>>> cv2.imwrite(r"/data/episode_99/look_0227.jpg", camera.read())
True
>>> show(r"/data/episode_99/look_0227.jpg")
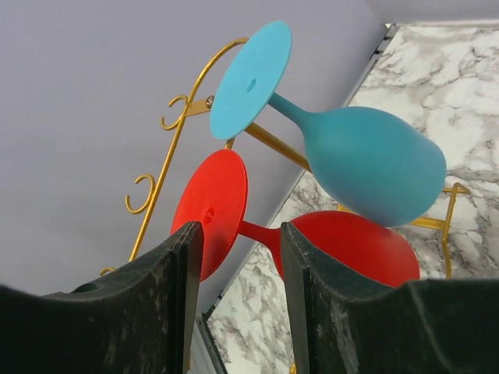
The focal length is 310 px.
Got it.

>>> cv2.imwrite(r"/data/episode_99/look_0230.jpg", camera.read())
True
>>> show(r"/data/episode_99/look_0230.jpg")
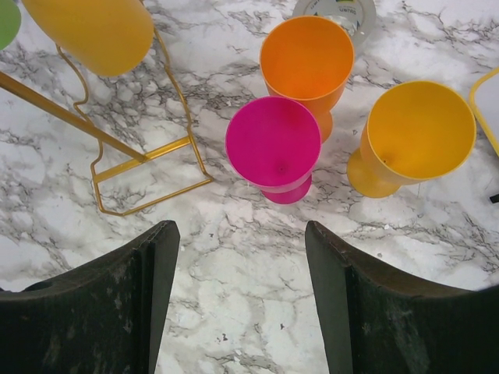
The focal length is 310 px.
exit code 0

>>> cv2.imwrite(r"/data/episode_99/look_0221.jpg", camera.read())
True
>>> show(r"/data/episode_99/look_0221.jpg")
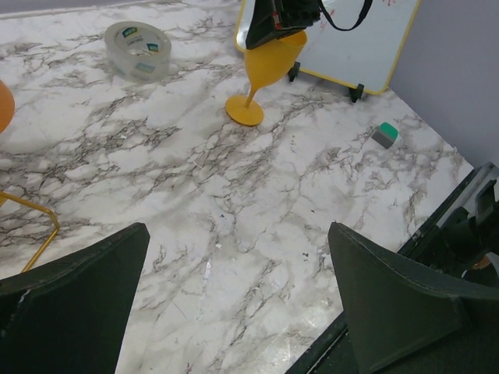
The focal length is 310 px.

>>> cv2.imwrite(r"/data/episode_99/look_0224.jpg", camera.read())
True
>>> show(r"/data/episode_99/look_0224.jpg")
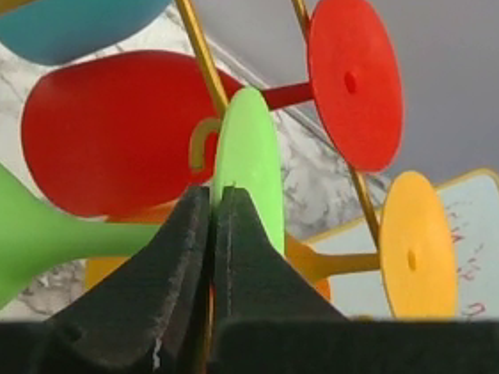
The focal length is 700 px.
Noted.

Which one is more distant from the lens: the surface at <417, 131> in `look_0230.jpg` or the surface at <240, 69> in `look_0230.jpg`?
the surface at <240, 69> in `look_0230.jpg`
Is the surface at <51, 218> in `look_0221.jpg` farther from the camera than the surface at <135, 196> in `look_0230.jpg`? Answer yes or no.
no
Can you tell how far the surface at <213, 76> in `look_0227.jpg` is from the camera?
49.2 centimetres
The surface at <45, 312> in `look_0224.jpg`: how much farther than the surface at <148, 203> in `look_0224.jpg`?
21.7 centimetres
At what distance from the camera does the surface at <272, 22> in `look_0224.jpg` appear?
75.7 centimetres
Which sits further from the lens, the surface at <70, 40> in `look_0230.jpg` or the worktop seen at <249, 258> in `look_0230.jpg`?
the worktop seen at <249, 258> in `look_0230.jpg`
